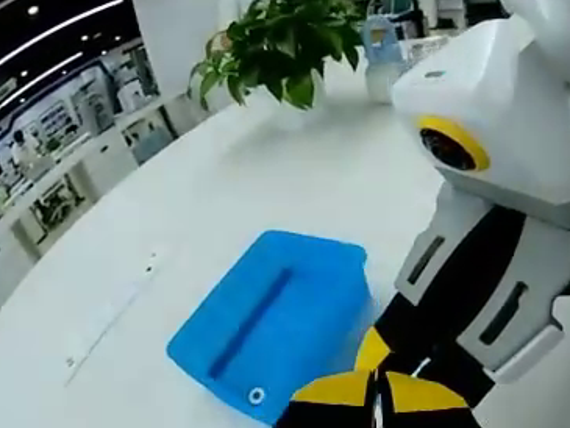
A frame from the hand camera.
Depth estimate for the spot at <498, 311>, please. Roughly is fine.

approximately 10 cm

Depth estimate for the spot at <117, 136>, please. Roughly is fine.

approximately 229 cm

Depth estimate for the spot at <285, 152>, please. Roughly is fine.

approximately 65 cm

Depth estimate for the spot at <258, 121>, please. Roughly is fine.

approximately 90 cm

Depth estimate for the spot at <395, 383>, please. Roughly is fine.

approximately 9 cm

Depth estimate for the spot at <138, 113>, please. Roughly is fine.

approximately 257 cm

